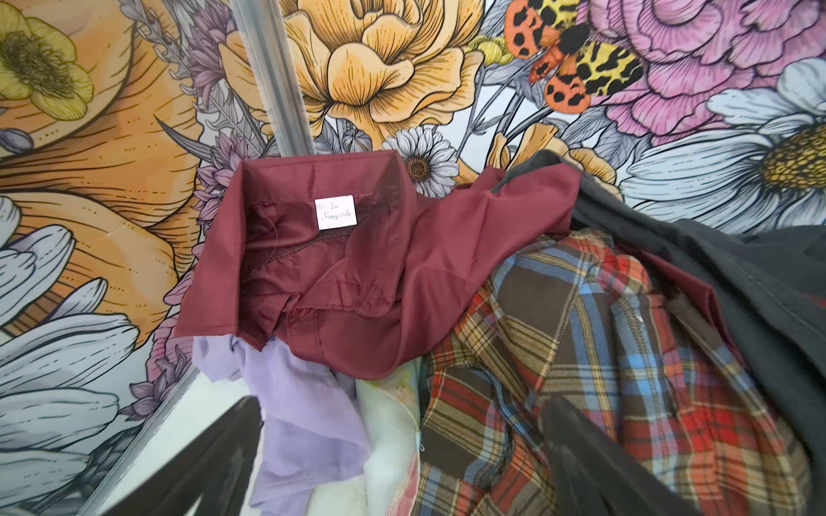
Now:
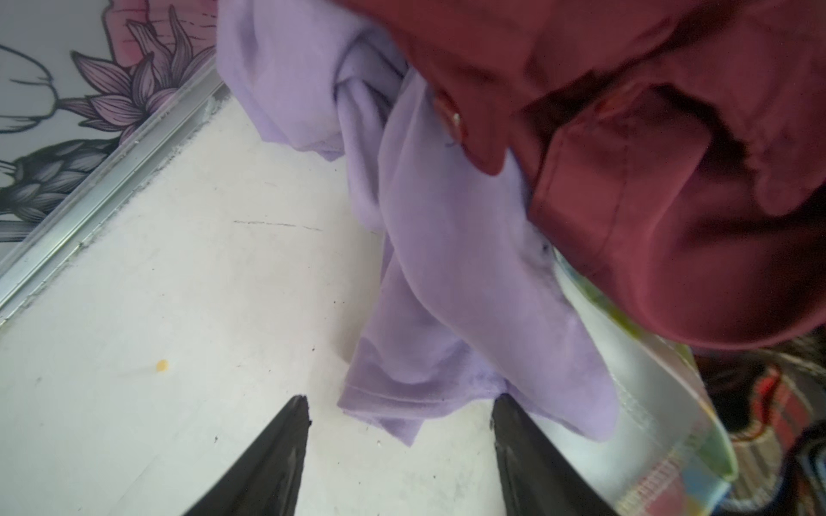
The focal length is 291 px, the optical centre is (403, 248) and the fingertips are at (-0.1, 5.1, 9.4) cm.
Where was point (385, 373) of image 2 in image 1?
[273, 473]
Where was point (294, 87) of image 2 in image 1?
[219, 353]
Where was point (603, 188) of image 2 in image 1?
[308, 337]
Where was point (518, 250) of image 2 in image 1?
[301, 372]
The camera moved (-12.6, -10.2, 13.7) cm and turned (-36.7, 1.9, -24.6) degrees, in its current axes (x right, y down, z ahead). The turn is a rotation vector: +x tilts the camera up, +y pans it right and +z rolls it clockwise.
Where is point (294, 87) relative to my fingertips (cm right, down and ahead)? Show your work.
Same point in image 1: (219, 353)
Lens distortion: small
With the camera's turn undone = (219, 353) rotated by (36.7, -1.9, 24.6) degrees = (205, 67)
Shift in x = 205 - 294 = -89 px
Pixels from centre = 205 - 403 = -198 px
Depth = (focal length * move right - pixels from centre * move ahead) / shift = (291 * (-12.6) - (-198) * 13.7) / (-89) = (-3666.6 - (-2712.6)) / (-89) = -954 / (-89) = 10.7 cm
Right of the camera: about -4.0 cm
Down from the camera: about -5.5 cm
From the fingertips = (right, down, depth) - fingertips = (-4.0, -5.5, 10.7) - (-0.1, 5.1, 9.4) = (-3.9, -10.6, 1.3) cm
Between the fingers? no
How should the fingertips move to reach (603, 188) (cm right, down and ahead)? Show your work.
Same point in image 1: (308, 337)
Lens distortion: small
With the camera's turn undone = (308, 337) rotated by (36.7, -1.9, 24.6) degrees = (303, 94)
Shift in x = 303 - 603 = -300 px
Pixels from centre = 303 - 403 = -100 px
Depth = (focal length * move right - pixels from centre * move ahead) / shift = (291 * (-12.6) - (-100) * 13.7) / (-300) = (-3666.6 - (-1370)) / (-300) = -2296.6 / (-300) = 7.7 cm
Right of the camera = (x - centre x) * depth / focal length = (603 - 403) * 7.7 / 291 = 5.3 cm
Down from the camera = (y - centre y) * depth / focal length = (188 - 248) * 7.7 / 291 = -1.6 cm
From the fingertips = (right, down, depth) - fingertips = (5.3, -1.6, 7.7) - (-0.1, 5.1, 9.4) = (5.4, -6.7, -1.7) cm
Between the fingers? no
